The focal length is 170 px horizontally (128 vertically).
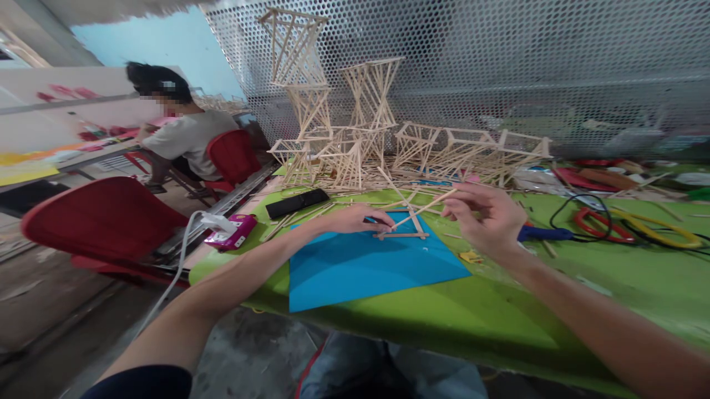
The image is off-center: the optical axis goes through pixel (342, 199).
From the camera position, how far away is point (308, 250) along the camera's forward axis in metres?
0.346

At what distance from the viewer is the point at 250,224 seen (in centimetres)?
39.6

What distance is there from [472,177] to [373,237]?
0.408 m

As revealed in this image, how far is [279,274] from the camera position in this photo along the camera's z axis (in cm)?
31.0

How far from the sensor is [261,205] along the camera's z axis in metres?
0.473

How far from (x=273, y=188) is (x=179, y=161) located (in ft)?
4.817

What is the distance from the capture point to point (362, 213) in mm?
320

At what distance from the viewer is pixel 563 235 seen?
324mm

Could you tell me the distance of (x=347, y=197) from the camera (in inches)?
18.92

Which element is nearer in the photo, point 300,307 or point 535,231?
point 300,307

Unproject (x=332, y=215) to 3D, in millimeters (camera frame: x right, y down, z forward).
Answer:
(-19, 38, 321)

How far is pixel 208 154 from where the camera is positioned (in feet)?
3.519

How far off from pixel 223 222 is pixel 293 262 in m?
0.168

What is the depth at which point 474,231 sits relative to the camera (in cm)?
22.7

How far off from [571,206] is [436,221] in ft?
1.093

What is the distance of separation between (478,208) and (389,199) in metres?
0.223

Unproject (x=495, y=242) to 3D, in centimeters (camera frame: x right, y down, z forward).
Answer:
(19.3, 7.1, 22.2)

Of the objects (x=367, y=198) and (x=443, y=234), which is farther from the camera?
(x=367, y=198)

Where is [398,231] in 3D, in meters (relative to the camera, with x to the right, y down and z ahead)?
(0.118, 0.089, 0.371)

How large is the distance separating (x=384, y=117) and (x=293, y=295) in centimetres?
55.6
